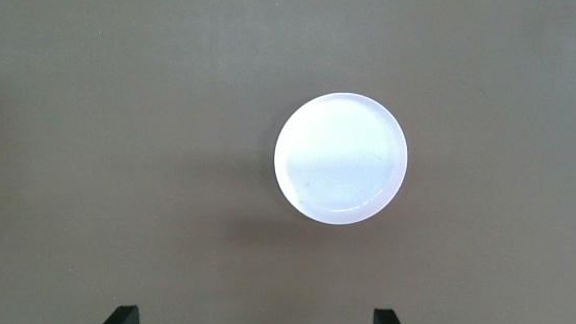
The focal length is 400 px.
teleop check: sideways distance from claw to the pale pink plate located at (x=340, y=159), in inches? Right by 3.6 inches
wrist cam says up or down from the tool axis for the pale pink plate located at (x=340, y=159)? Up
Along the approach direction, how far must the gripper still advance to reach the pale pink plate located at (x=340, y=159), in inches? About 16.0 inches
